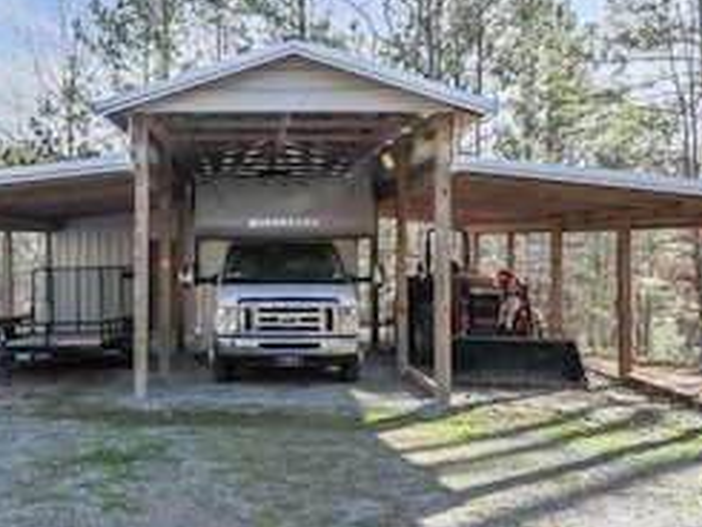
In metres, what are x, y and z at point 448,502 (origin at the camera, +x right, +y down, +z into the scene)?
(0.62, 1.65, 5.54)

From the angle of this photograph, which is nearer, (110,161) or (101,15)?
(110,161)

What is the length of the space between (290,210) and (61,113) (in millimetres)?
11928

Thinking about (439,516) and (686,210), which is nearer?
(439,516)

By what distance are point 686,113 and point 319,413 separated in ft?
46.6

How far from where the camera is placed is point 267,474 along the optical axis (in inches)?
238

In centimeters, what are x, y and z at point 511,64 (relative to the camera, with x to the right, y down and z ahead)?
(362, -477, 1846)

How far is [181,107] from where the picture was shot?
8174mm

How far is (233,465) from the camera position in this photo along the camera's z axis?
6.25 m

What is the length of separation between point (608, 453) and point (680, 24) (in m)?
13.2

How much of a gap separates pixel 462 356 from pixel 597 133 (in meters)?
10.9

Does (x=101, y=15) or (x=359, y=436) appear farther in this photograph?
(x=101, y=15)

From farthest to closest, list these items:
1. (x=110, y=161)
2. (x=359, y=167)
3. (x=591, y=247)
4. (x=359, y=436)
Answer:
(x=591, y=247) → (x=359, y=167) → (x=110, y=161) → (x=359, y=436)

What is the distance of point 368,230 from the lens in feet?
38.4

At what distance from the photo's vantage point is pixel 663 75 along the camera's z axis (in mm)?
18504

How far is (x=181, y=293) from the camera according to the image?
14.5 meters

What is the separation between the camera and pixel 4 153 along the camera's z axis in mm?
20313

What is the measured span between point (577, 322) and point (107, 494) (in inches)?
772

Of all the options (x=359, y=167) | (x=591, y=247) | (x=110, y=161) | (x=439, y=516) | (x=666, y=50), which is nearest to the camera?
(x=439, y=516)

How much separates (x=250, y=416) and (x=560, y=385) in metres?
4.66

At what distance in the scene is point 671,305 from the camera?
22591 mm

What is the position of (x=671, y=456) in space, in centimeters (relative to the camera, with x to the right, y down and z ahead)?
(274, 168, 730)

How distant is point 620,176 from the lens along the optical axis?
8692mm
